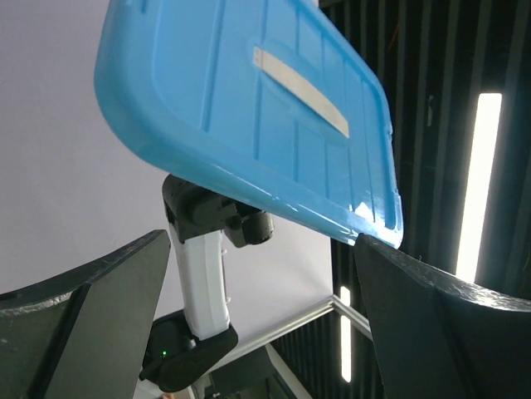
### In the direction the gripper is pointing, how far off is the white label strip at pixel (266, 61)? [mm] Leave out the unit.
173

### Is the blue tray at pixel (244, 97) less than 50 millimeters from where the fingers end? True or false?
false

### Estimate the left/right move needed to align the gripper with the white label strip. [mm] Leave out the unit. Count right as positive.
2

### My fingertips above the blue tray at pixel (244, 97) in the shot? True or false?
false

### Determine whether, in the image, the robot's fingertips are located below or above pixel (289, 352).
above

